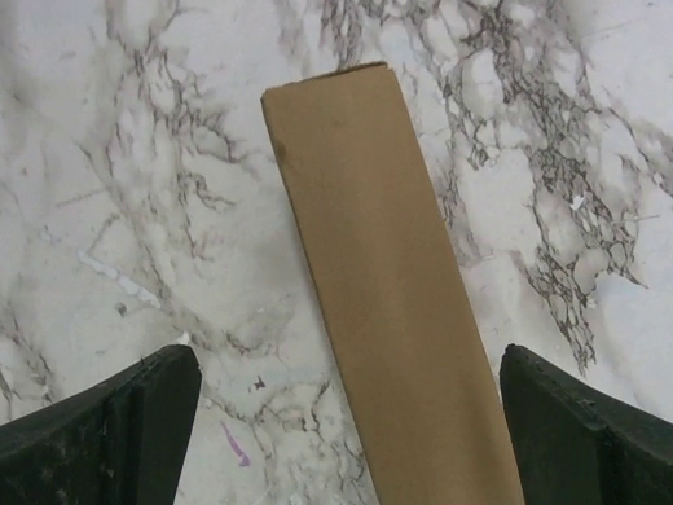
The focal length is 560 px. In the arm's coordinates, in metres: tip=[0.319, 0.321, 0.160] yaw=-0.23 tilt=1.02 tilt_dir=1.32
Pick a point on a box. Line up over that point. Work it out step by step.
Box: at (377, 244)
Where the gripper would land: (349, 359)
Error right in the image ≈ 0.010 m
Error up in the image ≈ 0.041 m
Image right, in the arm's axes = (cos(yaw), sin(yaw)) = (cos(-0.23), sin(-0.23)) = (0.974, -0.228)
Image up, in the arm's axes = (-sin(yaw), cos(yaw)) = (0.228, 0.974)
Move = error right * image right + error up * image up = 0.010 * (0.974, -0.228) + 0.041 * (0.228, 0.974) = (0.019, 0.038) m
Goal = tip + move = (0.319, 0.321) + (0.019, 0.038) = (0.338, 0.359) m
Distance to move = sqrt(0.019^2 + 0.038^2) = 0.042 m
Lined up before the move (within 0.02 m)? 0.042 >= 0.02, so no
